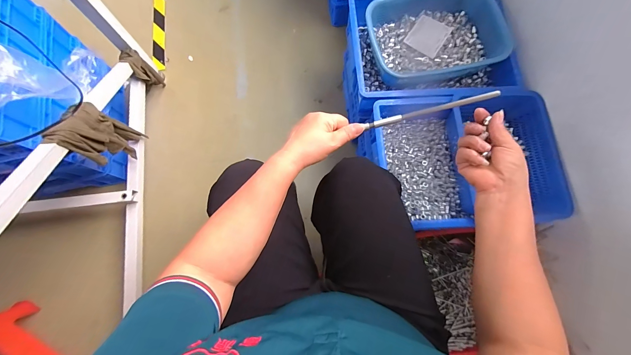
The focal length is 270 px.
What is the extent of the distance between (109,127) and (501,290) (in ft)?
2.784

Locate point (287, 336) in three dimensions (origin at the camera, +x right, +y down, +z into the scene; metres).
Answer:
(-0.027, 0.155, 0.266)

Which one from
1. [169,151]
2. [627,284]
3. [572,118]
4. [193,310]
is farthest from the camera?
[169,151]

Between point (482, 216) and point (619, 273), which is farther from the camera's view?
point (619, 273)

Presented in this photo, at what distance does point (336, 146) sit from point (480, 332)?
0.316 metres

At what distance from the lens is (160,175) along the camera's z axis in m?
0.949

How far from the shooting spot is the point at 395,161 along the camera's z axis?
0.715 meters

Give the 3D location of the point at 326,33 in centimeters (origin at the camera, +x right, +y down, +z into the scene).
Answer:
(4.4, -59.6, 113.1)

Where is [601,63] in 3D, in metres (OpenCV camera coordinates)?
(0.583, -0.233, 0.559)

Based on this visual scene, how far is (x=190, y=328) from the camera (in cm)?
27.3

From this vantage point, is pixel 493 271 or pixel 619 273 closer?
pixel 493 271

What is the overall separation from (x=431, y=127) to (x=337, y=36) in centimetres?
64.7

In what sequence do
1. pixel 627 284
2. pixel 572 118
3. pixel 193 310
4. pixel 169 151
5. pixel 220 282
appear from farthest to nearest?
pixel 169 151, pixel 572 118, pixel 627 284, pixel 220 282, pixel 193 310

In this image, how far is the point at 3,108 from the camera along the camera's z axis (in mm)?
544

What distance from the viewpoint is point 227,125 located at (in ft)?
2.851

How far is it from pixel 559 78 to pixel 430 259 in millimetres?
536

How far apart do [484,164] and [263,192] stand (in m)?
0.326

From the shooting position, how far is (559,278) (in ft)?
2.184

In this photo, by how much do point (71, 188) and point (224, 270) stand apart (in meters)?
0.785

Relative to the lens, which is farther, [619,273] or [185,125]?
[185,125]

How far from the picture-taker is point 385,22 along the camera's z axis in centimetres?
76.2

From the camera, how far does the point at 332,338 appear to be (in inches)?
10.30

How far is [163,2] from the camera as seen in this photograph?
1.076m
